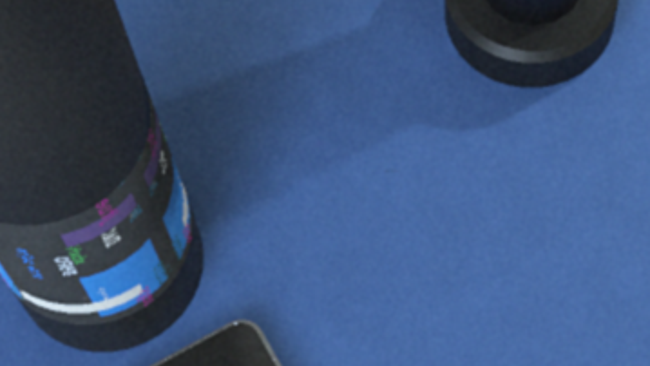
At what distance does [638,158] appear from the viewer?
0.832 metres

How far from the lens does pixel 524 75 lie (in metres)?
0.835

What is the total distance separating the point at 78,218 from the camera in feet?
2.213

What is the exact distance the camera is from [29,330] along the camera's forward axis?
820mm

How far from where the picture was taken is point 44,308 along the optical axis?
768mm

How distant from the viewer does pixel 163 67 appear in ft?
2.855

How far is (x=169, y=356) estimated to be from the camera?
803 millimetres
